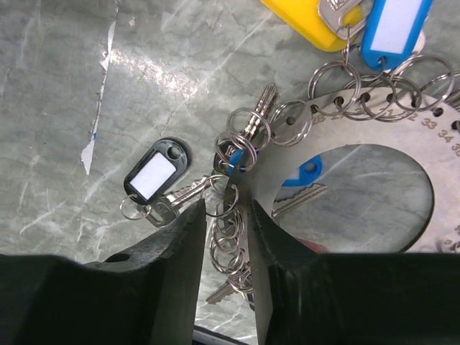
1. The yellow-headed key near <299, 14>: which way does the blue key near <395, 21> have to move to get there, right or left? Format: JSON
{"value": "left"}
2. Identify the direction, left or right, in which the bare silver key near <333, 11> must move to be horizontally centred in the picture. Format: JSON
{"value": "left"}
